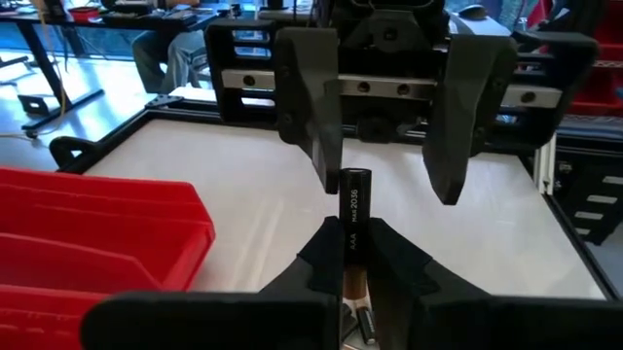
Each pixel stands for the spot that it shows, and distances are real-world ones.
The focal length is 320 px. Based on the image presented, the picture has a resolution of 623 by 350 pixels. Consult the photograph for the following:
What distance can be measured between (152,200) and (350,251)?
30.4cm

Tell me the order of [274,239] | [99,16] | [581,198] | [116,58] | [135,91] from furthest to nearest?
[116,58], [135,91], [99,16], [581,198], [274,239]

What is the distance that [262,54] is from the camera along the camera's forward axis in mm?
169

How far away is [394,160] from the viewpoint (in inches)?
21.46

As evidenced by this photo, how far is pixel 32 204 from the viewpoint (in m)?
0.36

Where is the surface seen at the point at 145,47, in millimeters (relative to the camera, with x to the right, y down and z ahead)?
(-1319, -1030, 2442)

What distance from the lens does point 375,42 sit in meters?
0.16

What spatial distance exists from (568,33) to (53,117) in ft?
10.54

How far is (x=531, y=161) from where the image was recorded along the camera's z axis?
547 mm

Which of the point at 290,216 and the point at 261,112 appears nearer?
the point at 261,112

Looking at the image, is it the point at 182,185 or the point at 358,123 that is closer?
the point at 358,123

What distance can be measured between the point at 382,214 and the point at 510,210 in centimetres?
18.8

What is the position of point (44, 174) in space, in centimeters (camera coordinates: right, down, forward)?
(-28.9, -0.4, 33.3)

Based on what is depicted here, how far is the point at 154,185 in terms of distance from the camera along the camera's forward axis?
1.070ft

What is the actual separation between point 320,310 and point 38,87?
3878 mm

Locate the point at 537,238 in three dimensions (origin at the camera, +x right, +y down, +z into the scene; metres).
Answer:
(0.291, 0.078, 0.407)

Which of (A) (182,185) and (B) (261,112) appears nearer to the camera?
(B) (261,112)

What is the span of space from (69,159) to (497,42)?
62.3 centimetres

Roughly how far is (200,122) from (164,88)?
7.420 feet

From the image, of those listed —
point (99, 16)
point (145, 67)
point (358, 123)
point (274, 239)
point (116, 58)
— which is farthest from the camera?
point (116, 58)

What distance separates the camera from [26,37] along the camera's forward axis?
223.7cm

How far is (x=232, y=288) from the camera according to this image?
34.3 centimetres

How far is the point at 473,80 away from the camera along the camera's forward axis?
0.427 feet
